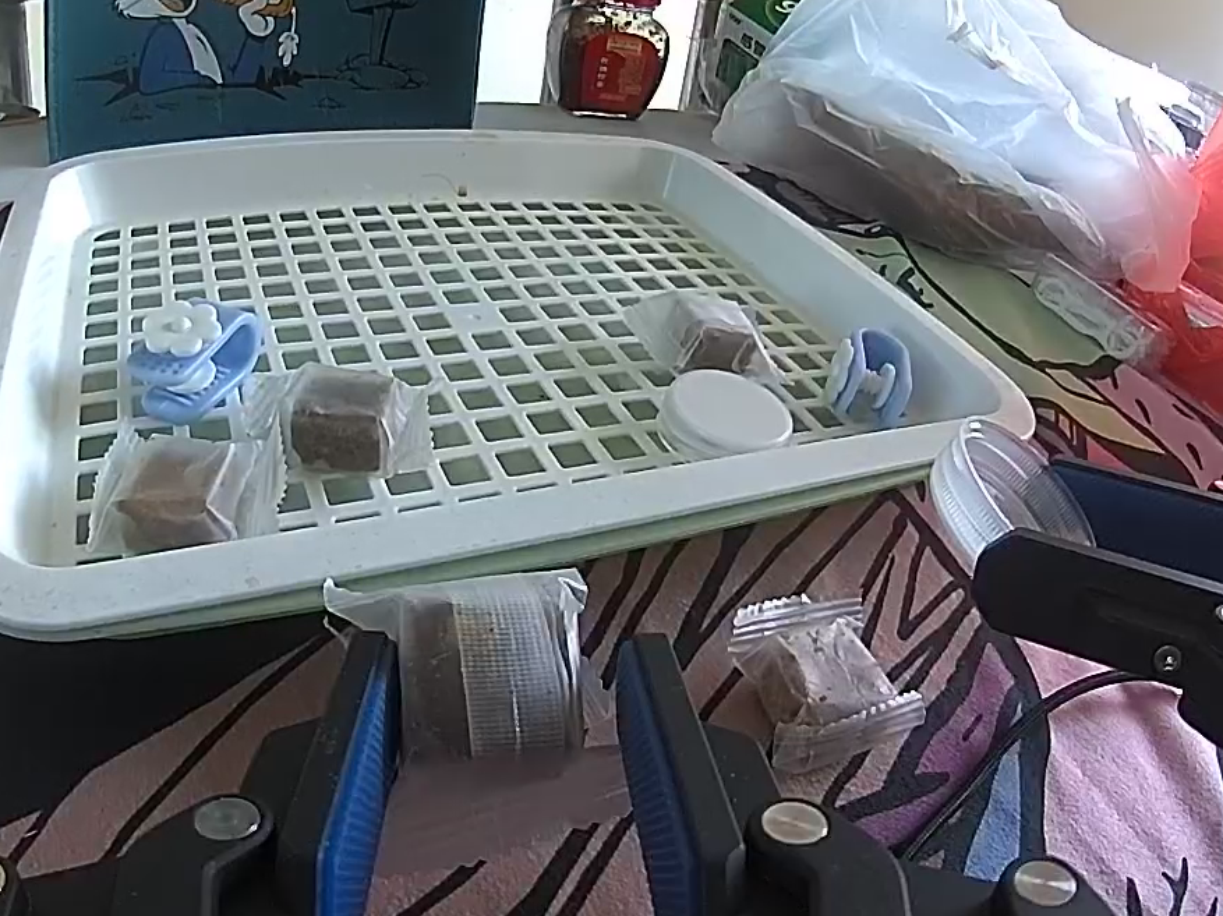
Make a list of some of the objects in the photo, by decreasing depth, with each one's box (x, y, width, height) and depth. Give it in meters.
blue plastic clip: [827, 328, 85, 101]; 0.269 m
white round lid: [660, 369, 133, 87]; 0.240 m
blue plastic clip: [126, 301, 139, 124]; 0.215 m

